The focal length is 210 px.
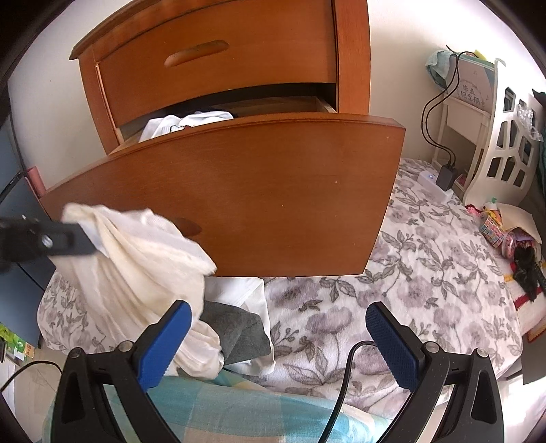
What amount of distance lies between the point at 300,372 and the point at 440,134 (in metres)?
0.86

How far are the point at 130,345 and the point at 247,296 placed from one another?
9.60 inches

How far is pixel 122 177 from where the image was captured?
12.9 cm

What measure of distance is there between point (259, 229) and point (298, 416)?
161mm

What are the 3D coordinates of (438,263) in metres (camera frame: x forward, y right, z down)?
(0.329, 0.326, 0.048)

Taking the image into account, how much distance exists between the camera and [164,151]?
0.12 m

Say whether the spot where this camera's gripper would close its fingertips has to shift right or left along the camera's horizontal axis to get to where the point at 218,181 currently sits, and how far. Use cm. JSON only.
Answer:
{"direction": "left", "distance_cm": 4.0}

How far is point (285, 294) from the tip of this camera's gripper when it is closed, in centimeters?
21.0

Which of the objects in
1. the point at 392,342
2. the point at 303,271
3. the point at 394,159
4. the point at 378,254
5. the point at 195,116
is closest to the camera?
the point at 392,342

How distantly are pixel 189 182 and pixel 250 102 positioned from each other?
1.047 ft

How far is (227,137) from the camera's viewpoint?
0.364 feet

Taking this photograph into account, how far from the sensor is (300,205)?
0.15 m

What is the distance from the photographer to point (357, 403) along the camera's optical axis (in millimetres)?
197

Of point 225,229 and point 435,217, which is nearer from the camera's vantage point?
point 225,229

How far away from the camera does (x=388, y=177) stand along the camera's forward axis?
12.2cm

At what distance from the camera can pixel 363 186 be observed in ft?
0.43

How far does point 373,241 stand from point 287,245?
75 mm

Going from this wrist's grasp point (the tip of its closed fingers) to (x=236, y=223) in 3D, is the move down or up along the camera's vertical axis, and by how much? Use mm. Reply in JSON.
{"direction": "up", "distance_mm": 49}

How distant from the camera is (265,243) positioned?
0.18 meters

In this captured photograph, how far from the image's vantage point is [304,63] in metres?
0.21

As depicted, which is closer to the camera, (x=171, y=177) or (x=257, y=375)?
(x=171, y=177)

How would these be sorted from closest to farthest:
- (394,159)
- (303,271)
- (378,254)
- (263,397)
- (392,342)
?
1. (392,342)
2. (394,159)
3. (263,397)
4. (303,271)
5. (378,254)

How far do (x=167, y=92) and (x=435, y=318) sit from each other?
0.57 m

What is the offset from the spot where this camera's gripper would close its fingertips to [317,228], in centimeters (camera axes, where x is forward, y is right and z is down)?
(3.2, 3.1, -4.5)

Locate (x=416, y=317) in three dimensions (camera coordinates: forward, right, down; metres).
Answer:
(0.270, 0.227, 0.126)

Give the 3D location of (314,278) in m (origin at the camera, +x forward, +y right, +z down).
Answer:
(0.346, 0.064, 0.067)

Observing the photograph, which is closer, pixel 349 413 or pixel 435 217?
pixel 349 413
